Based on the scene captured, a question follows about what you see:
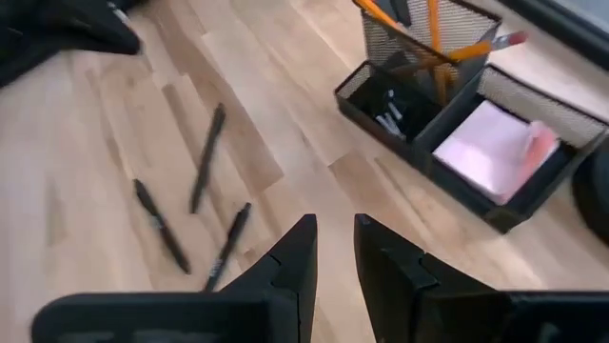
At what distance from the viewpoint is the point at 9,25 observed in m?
0.200

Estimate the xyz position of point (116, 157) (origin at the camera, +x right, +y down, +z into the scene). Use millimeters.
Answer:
(-256, -19, 406)

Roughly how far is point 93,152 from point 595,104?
0.580m

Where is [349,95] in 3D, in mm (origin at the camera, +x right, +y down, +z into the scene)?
(41, -81, 326)

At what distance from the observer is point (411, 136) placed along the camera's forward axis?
0.976ft

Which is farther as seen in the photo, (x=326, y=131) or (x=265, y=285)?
(x=326, y=131)

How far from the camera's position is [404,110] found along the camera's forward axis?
0.311 metres

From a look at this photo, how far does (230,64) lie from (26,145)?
33.6cm

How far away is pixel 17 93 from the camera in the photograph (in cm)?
51.2

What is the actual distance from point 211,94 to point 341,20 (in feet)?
0.642

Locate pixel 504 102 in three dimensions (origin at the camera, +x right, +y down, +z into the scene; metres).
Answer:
(0.185, -0.067, 0.293)

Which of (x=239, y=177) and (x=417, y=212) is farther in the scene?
(x=239, y=177)

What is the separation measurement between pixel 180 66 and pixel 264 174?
22.9 cm

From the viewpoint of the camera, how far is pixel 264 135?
36.4 cm

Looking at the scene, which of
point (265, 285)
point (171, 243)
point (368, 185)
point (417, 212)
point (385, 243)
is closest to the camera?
point (265, 285)

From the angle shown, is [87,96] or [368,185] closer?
[368,185]

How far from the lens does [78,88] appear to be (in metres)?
0.481

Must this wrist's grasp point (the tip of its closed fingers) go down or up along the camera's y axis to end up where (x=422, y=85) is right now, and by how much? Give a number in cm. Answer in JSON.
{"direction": "up", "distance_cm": 9.8}

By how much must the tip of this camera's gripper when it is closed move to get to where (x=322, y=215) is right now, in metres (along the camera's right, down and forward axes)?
(0.001, 0.025, 0.201)

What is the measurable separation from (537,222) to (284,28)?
0.369 meters

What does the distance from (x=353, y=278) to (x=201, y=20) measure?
1.419 ft

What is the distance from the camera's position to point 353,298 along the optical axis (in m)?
0.275

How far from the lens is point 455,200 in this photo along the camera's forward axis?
28.6 centimetres

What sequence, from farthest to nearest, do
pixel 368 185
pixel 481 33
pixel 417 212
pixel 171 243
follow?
pixel 171 243
pixel 368 185
pixel 417 212
pixel 481 33

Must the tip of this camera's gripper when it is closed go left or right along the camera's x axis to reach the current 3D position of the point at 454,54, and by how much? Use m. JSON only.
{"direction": "right", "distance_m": 0.094}

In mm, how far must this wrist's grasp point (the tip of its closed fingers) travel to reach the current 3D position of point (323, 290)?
196

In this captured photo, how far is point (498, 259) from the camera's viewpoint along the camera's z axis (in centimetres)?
26.0
